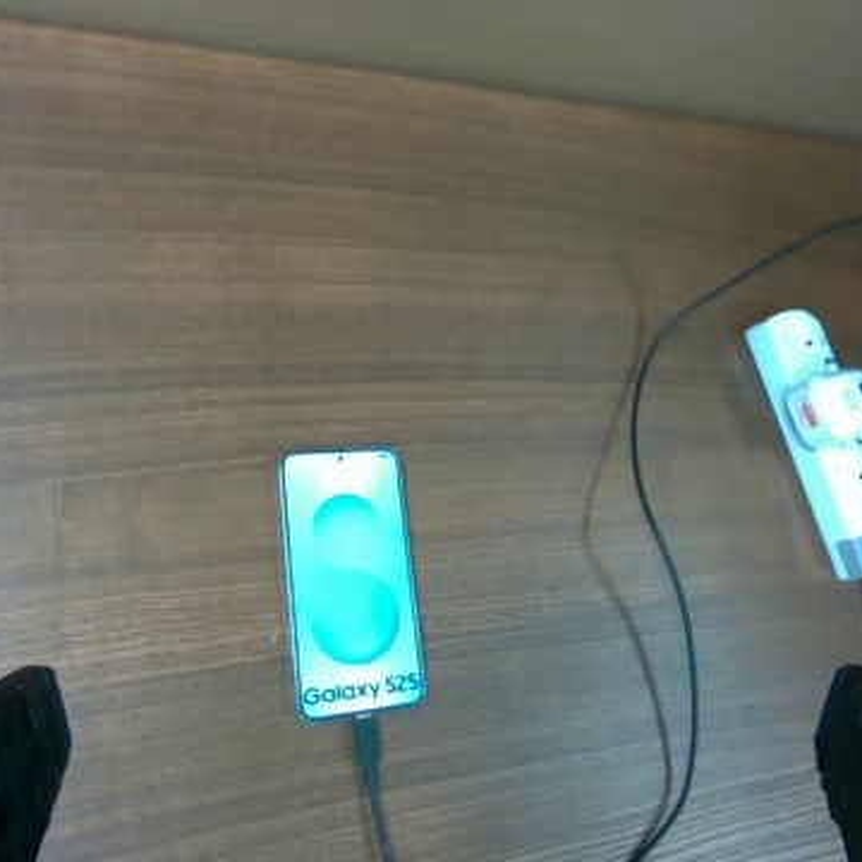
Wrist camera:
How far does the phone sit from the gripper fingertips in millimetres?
347 millimetres
